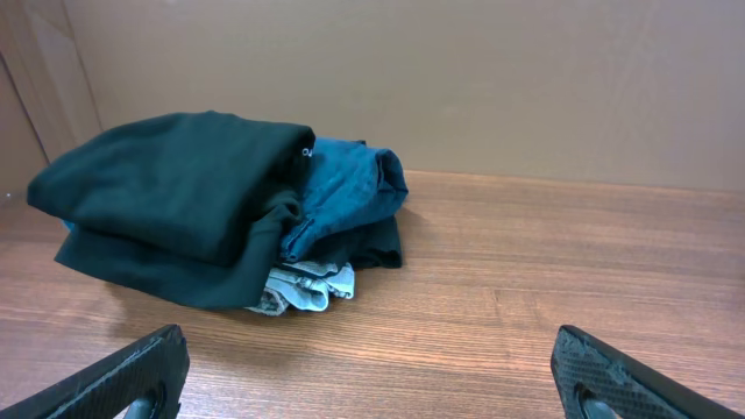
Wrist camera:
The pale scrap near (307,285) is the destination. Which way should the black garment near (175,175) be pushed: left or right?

Right.

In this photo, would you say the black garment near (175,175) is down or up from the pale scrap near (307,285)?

Up.

